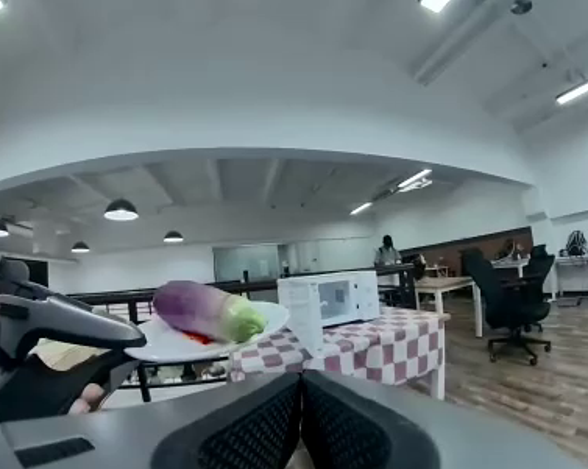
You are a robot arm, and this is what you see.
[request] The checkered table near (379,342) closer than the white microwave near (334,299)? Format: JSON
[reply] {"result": true}
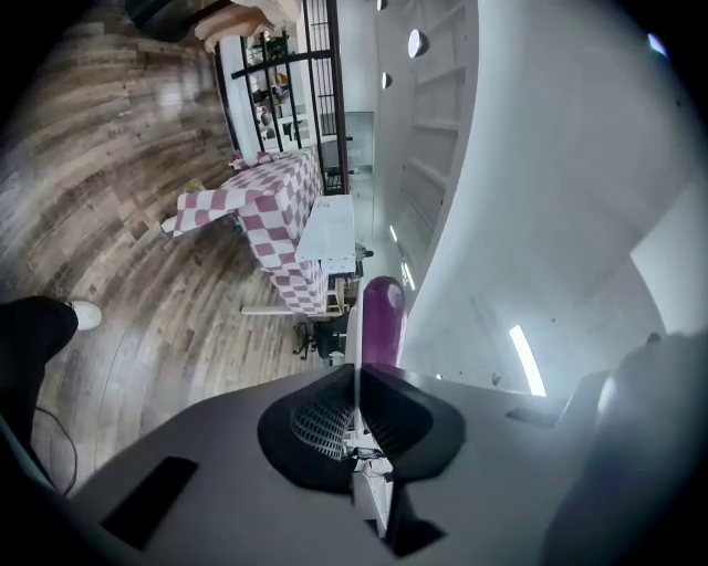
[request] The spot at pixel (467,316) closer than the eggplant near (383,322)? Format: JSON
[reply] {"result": false}
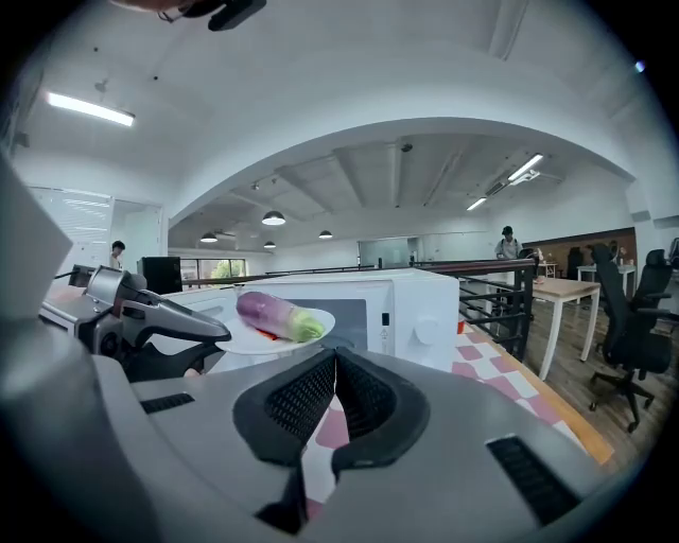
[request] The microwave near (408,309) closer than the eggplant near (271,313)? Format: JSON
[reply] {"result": false}
